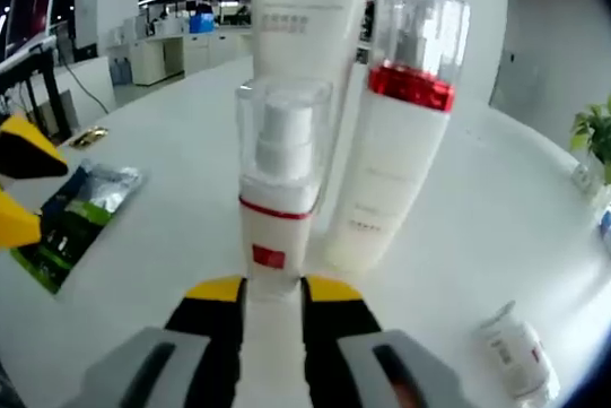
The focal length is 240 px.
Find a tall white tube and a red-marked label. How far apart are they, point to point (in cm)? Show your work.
Tall white tube: at (420, 20), depth ≈ 6.4 cm
Red-marked label: at (264, 257), depth ≈ 10.0 cm
Gap across the image ≈ 11.4 cm
Depth gap = 10.0 − 6.4 = 3.6 cm
Total distance = √(gap across the image² + depth gap²) = √(11.4² + 3.6²) = 12.0 cm
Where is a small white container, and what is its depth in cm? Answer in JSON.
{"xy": [282, 116], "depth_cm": 6.8}
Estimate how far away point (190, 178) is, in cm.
22.6
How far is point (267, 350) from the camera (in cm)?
10.4
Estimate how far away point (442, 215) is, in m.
0.189
